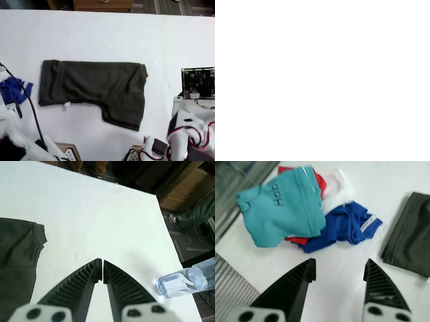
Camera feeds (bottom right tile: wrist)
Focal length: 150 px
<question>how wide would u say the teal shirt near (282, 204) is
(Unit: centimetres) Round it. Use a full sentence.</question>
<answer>To fit around the teal shirt near (282, 204), the fingers should spread 16 cm.</answer>
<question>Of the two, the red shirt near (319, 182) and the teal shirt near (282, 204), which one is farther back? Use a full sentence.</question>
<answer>As for the red shirt near (319, 182) and the teal shirt near (282, 204), the farther away is the red shirt.</answer>
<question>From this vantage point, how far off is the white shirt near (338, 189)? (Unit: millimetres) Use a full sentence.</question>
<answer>From the viewpoint of this photo, the white shirt near (338, 189) is 354 mm away.</answer>
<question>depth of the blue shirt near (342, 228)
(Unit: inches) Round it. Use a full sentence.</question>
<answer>The camera sees the blue shirt near (342, 228) at a depth of 12 in.</answer>
